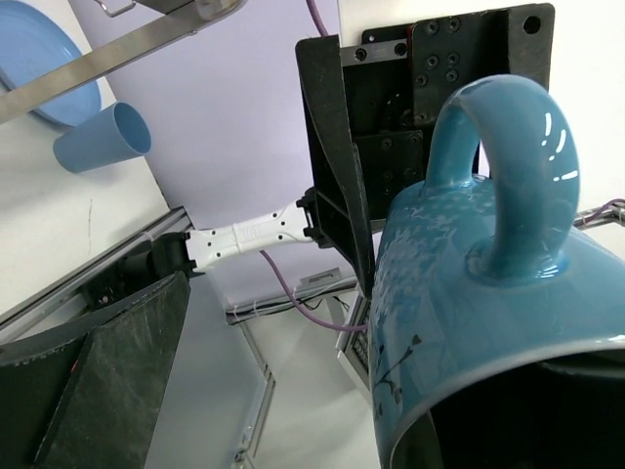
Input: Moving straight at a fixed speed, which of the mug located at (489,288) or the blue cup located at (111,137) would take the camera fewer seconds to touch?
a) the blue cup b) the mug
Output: b) the mug
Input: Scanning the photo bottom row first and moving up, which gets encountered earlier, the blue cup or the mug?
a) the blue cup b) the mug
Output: b) the mug
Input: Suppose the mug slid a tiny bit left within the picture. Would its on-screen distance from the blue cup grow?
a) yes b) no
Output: b) no
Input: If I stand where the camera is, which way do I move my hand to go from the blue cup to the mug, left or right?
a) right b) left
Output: a) right
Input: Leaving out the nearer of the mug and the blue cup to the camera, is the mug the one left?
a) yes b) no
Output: b) no
